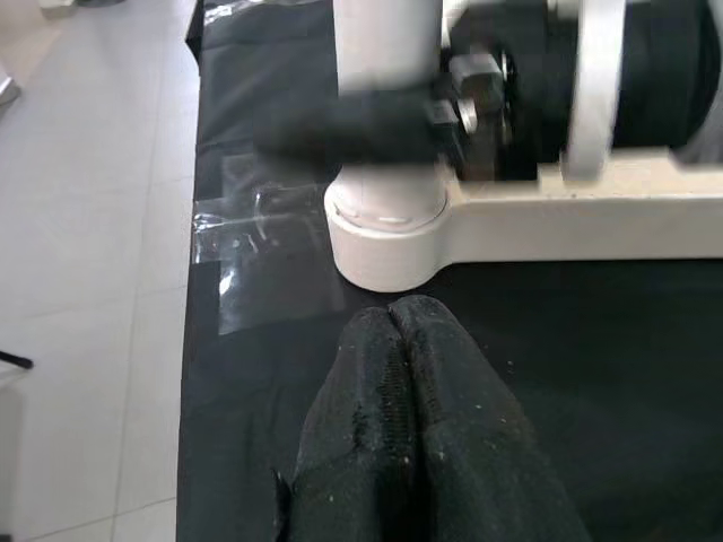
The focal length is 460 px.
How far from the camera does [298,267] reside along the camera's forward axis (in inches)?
11.70

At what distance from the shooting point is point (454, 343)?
7.6 centimetres

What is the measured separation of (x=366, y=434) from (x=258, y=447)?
0.177 m

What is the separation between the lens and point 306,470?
6.2 cm

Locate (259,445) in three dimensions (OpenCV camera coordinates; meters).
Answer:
(-0.050, 0.083, 0.219)

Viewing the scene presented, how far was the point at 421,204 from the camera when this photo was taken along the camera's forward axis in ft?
0.724

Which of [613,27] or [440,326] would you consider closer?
[440,326]

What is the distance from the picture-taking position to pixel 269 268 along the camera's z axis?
298 mm

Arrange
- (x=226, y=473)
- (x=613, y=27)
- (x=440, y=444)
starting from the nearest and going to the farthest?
1. (x=440, y=444)
2. (x=613, y=27)
3. (x=226, y=473)

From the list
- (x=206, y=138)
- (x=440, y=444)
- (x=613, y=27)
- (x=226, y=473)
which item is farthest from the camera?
(x=206, y=138)

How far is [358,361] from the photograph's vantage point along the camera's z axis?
7.4cm

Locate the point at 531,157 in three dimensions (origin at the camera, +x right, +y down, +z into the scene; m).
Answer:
(0.052, -0.036, 0.144)

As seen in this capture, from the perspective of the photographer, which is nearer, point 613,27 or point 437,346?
point 437,346

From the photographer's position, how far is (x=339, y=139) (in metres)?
0.158

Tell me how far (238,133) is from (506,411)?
1.260ft

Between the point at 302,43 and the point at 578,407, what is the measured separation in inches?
17.28

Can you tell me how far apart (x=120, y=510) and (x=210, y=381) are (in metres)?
0.860

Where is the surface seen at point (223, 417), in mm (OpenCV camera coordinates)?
(-71, 73, 229)

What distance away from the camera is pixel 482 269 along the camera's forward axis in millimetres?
279

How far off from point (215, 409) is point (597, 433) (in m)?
0.188

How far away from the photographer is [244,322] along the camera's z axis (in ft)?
0.884

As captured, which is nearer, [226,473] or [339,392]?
[339,392]
